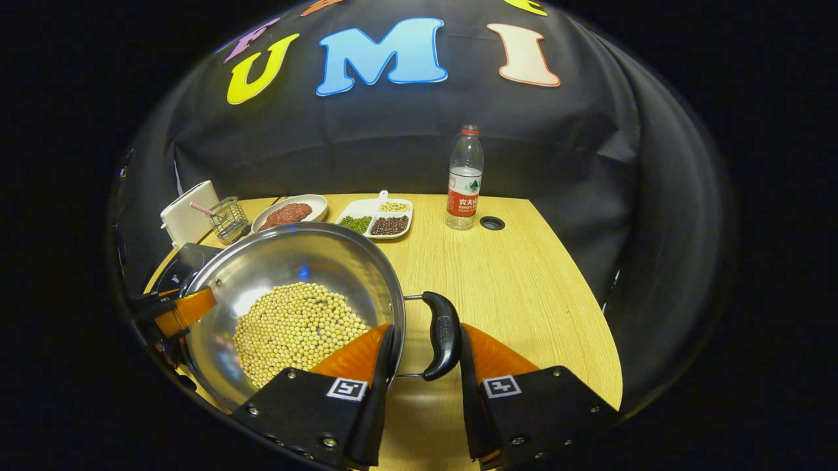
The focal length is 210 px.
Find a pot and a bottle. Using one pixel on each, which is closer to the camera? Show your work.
Pot: at (309, 252), depth ≈ 24.2 cm
Bottle: at (467, 156), depth ≈ 33.2 cm
Comparison: 24.2 < 33.2
Closer to the camera: pot
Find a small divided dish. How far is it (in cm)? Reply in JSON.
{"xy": [362, 208], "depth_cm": 47.7}
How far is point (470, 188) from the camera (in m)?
0.360
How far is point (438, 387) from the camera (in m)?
0.167
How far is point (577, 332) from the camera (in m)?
0.197
